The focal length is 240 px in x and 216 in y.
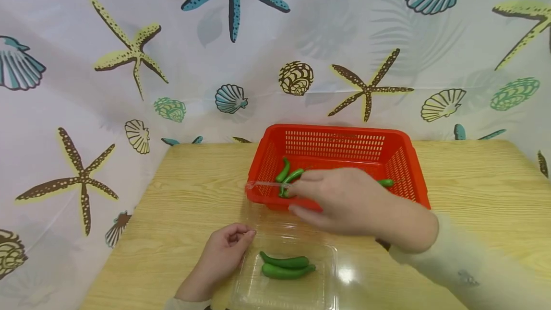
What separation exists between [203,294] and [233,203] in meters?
0.24

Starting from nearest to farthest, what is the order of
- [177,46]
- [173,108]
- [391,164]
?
[177,46] < [391,164] < [173,108]

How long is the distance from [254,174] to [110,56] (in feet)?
1.24

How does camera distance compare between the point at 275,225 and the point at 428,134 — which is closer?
the point at 275,225

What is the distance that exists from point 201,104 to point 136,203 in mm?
326

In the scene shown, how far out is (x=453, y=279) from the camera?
0.25 meters

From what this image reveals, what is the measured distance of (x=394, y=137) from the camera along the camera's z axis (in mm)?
581

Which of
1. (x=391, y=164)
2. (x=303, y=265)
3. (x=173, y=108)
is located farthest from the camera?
(x=173, y=108)

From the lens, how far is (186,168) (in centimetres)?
67.8

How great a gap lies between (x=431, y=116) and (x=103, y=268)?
85.9cm

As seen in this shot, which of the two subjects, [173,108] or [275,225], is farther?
[173,108]

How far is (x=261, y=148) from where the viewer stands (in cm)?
57.6

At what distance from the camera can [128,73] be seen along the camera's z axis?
1.637 feet

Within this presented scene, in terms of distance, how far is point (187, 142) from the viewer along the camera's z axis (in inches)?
29.88

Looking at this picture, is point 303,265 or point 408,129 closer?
point 303,265

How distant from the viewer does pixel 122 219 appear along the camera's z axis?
1.822 feet

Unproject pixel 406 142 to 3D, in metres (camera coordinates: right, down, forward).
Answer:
(0.301, -0.031, 0.558)

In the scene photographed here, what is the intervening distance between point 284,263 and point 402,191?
29.1 cm

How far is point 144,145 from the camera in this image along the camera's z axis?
62.8 centimetres

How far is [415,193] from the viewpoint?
0.46 m

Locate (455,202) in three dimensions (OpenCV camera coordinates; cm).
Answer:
(40.4, 11.9, 54.7)

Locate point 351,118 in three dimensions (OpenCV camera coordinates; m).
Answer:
(0.205, -0.109, 0.654)

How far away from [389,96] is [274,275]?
51.5cm
